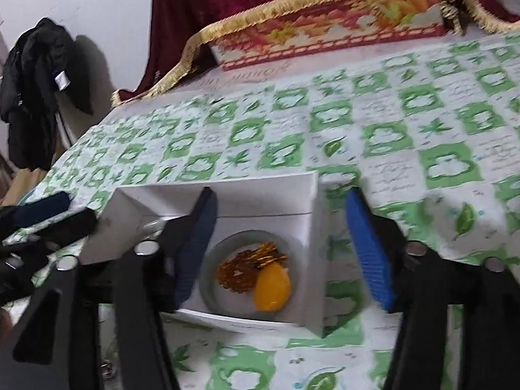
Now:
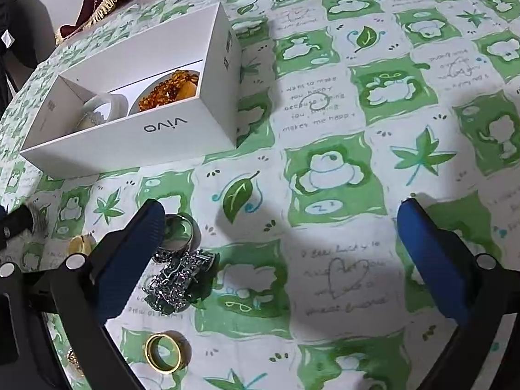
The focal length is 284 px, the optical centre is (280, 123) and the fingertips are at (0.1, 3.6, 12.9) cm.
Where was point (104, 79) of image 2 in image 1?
[170, 206]
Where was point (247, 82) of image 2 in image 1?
[338, 262]
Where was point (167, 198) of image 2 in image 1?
[245, 373]
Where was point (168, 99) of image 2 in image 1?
[250, 275]
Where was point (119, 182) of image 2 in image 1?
[190, 337]
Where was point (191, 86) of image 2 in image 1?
[281, 271]
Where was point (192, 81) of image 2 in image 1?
[281, 264]
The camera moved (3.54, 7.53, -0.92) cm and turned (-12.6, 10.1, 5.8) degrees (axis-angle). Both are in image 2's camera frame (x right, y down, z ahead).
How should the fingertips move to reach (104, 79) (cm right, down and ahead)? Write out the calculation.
Match in image 1: (170, 206)
Lens distortion: too large to triangulate
Estimated depth ≈ 22.5 cm
Right of the camera ≈ -16.4 cm
Down from the camera ≈ -4.1 cm
From the fingertips = (right, down, depth) - fingertips = (-16.4, -4.1, 22.5) - (0.1, 3.6, 12.9) = (-16.5, -7.7, 9.6) cm
Between the fingers? no
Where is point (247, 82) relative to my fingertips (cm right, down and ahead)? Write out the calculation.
Match in image 1: (338, 262)
Lens distortion: too large to triangulate
Estimated depth ≈ 18.8 cm
Right of the camera = (x - centre x) × depth / focal length = (247 - 280) × 18.8 / 284 = -2.2 cm
Down from the camera = (y - centre y) × depth / focal length = (82 - 123) × 18.8 / 284 = -2.7 cm
From the fingertips = (right, down, depth) - fingertips = (-2.2, -2.7, 18.8) - (0.1, 3.6, 12.9) = (-2.3, -6.3, 5.9) cm
Between the fingers? no
